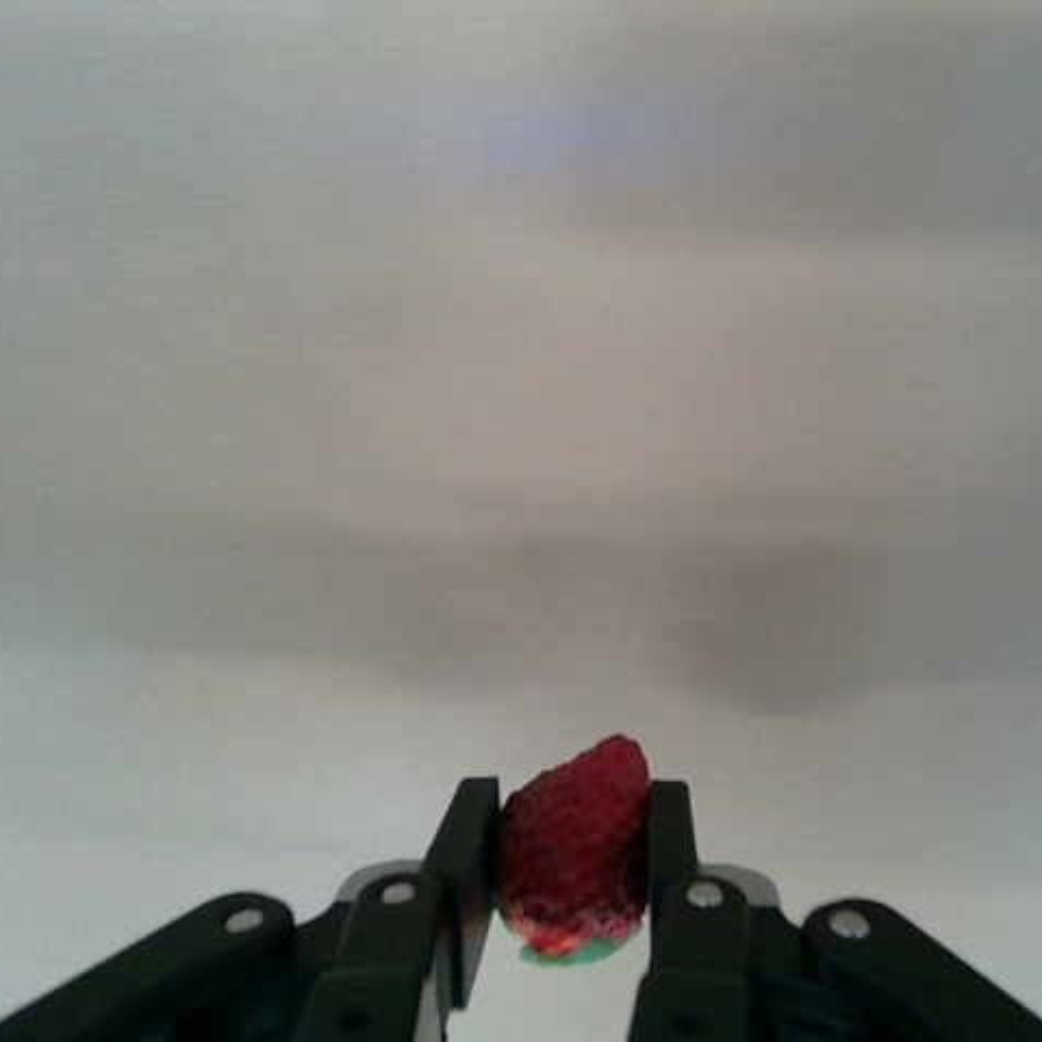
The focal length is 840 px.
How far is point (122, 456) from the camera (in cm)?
19.6
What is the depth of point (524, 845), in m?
0.142
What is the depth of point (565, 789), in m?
0.148
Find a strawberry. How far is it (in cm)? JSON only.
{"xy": [572, 834], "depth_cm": 14.2}
